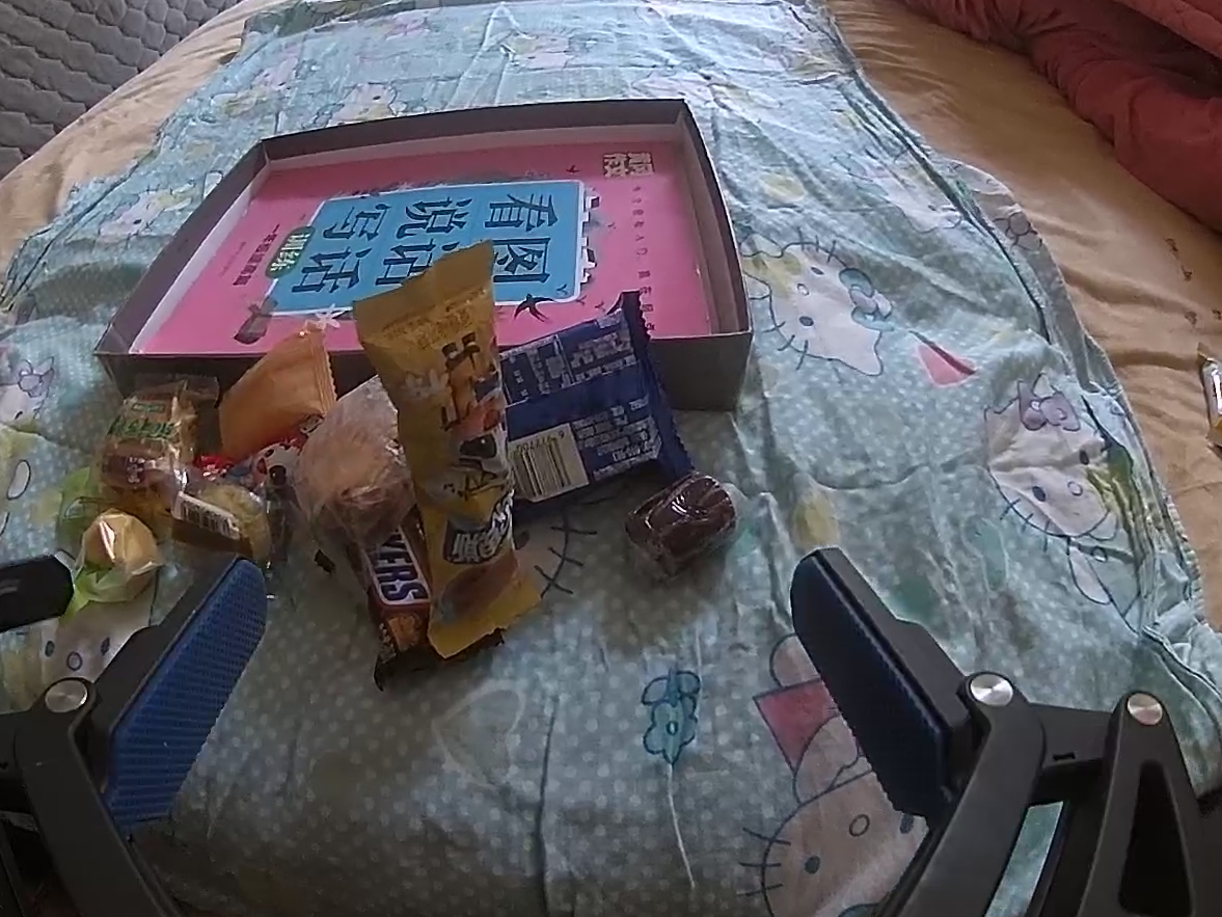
between the small brown cake at column 680, row 508 and the tall yellow bag at column 453, row 414 which is further from camera The small brown cake.
Can the hand, opened 0.014 m, get around the small brown cake at column 680, row 508? No.
Range to the blue packet at column 593, row 414? 0.205 m.
Let me know the depth of the box at column 733, row 311. 0.251 m.
